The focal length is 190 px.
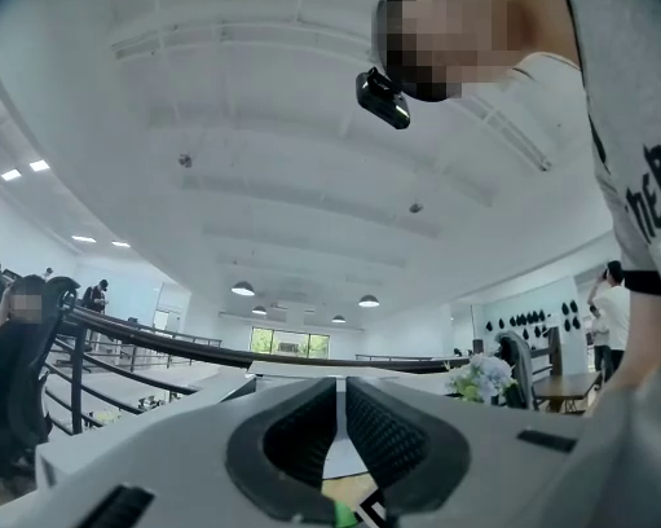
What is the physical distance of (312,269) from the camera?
5.415 meters

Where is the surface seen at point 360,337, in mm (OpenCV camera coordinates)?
(997, 2459, 6207)

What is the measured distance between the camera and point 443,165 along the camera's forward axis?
251.6cm

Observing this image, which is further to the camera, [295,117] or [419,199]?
[419,199]

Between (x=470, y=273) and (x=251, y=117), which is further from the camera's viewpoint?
(x=470, y=273)

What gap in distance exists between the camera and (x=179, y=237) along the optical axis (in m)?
4.101

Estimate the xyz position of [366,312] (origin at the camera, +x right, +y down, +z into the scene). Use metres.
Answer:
(1.209, 1.618, 6.280)

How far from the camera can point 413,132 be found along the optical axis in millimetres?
2190

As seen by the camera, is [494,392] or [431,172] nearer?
[494,392]

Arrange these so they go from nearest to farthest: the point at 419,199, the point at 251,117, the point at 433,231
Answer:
the point at 251,117, the point at 419,199, the point at 433,231

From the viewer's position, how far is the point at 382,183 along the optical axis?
3.052 metres

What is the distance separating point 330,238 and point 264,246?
1613 millimetres

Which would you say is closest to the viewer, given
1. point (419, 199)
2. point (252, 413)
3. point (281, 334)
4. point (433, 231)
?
point (252, 413)

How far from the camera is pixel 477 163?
92.16 inches

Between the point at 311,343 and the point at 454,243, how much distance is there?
4992mm

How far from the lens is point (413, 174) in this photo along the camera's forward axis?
2.774m

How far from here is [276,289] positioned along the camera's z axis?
19.739ft

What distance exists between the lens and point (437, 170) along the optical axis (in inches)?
102.93

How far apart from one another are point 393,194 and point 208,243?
4.463 meters

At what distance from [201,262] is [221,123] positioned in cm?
407.8

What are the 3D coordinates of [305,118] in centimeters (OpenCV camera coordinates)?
(-32.3, -187.7, 220.3)

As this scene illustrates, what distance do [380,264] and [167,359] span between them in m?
5.836

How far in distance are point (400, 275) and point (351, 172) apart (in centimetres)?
342.2
